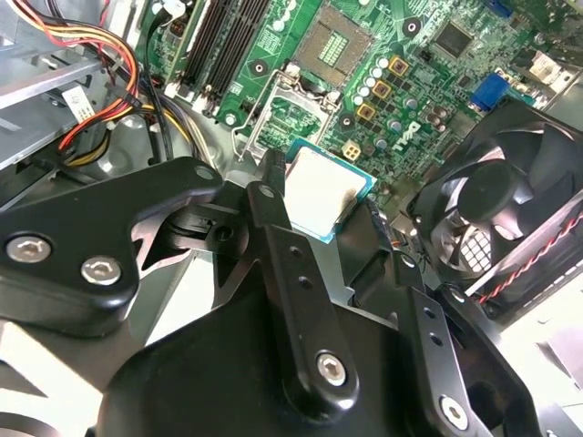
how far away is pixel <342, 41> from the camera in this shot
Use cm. 24.3 centimetres.
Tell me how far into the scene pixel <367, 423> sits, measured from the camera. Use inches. 2.5 inches.
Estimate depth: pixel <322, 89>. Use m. 0.261 metres.
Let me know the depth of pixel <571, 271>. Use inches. 6.0 inches.
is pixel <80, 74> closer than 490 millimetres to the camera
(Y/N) Y.
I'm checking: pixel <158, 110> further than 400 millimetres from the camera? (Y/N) N.
